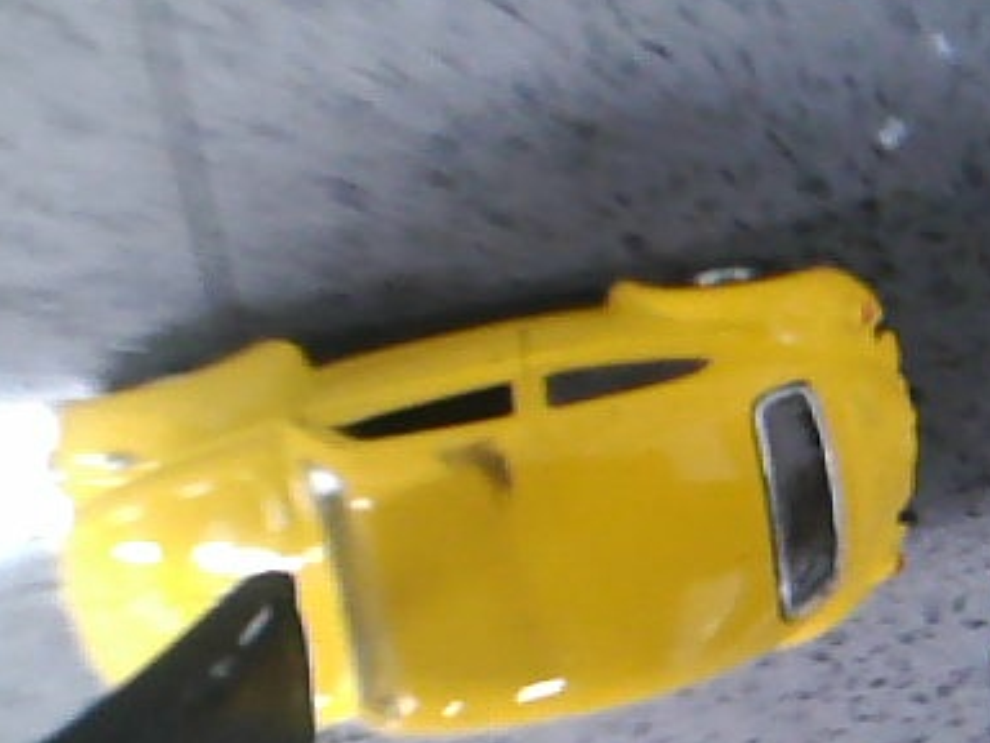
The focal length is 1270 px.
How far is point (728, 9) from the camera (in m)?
0.162
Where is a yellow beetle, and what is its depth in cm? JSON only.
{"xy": [581, 509], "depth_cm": 13.8}
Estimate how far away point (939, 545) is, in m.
0.178
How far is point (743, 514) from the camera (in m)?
0.141
